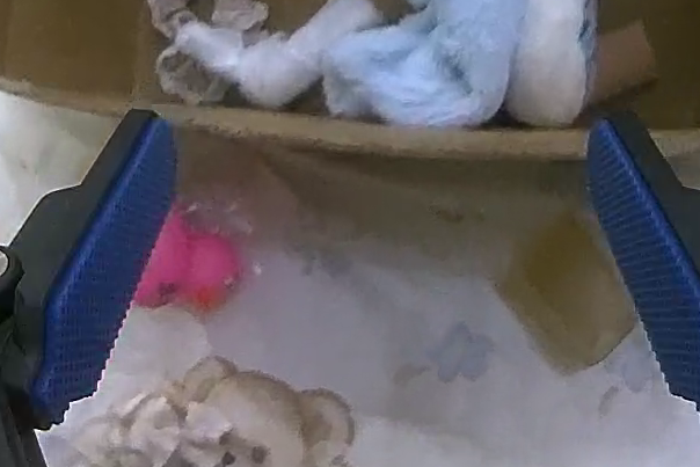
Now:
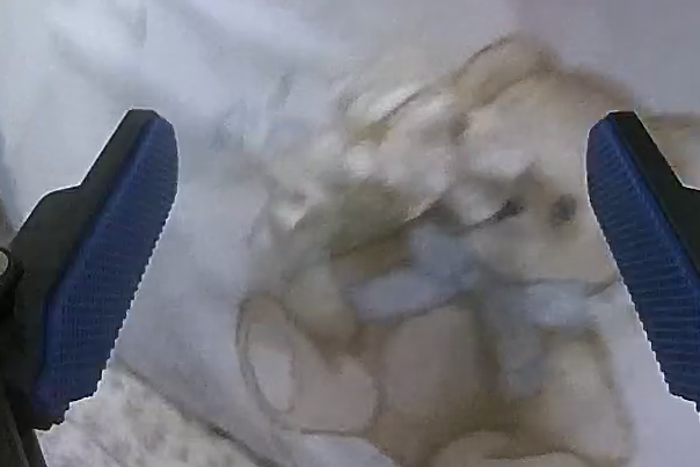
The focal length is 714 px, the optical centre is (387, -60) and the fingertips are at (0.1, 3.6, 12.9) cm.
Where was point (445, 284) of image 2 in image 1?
out of view
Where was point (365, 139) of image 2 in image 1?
[118, 427]
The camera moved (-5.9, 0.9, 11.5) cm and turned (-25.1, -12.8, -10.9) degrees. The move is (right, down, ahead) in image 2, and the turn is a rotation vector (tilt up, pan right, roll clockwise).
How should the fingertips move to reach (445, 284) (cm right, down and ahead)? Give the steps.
Match in image 1: out of view, so can't triangulate
Depth ~ 16.3 cm
Right of the camera ~ 1.4 cm
Down from the camera ~ 8.6 cm
Offset = (right, down, depth) - fingertips = (1.4, 8.6, 16.3) - (0.1, 3.6, 12.9) = (1.3, 5.0, 3.4) cm
Between the fingers? no
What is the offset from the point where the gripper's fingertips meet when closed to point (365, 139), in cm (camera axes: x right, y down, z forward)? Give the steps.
Match in image 1: (118, 427)
Lens distortion: too large to triangulate
Depth ~ 18.5 cm
Right of the camera = (x - centre x) * depth / focal length = (365 - 387) * 18.5 / 714 = -0.6 cm
Down from the camera = (y - centre y) * depth / focal length = (139 - (-60)) * 18.5 / 714 = 5.2 cm
Offset = (right, down, depth) - fingertips = (-0.6, 5.2, 18.5) - (0.1, 3.6, 12.9) = (-0.7, 1.6, 5.6) cm
Between the fingers? no
